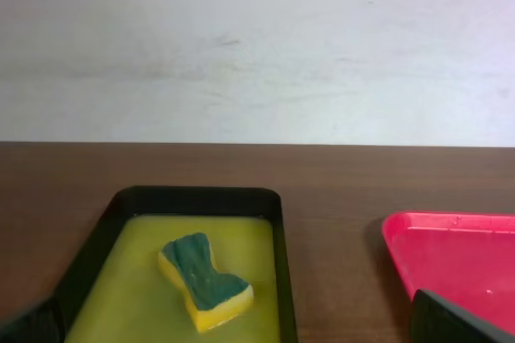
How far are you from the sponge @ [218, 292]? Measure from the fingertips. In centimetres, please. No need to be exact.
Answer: 20cm, roughly.
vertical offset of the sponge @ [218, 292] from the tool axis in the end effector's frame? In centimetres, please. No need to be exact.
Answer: Move 13cm down.
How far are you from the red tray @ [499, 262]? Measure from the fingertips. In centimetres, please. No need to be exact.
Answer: 38cm, roughly.
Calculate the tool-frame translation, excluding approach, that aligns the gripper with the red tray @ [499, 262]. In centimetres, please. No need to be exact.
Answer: Go 27cm to the right and 15cm down.
